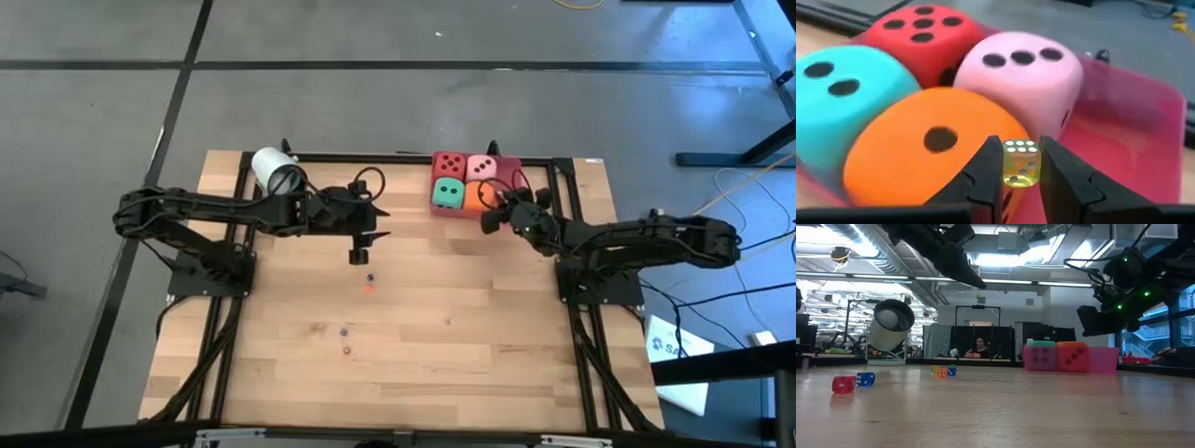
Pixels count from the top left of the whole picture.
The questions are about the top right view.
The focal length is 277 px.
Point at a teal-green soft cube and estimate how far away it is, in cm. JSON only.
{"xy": [824, 103], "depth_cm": 14.8}
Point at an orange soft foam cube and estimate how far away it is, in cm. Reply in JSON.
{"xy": [917, 159], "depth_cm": 12.5}
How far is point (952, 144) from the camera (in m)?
0.130
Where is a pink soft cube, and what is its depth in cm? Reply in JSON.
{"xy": [1019, 70], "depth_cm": 17.5}
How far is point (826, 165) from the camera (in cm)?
14.8
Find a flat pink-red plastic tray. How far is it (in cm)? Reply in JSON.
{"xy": [1134, 124], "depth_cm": 24.1}
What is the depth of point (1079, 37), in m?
2.051
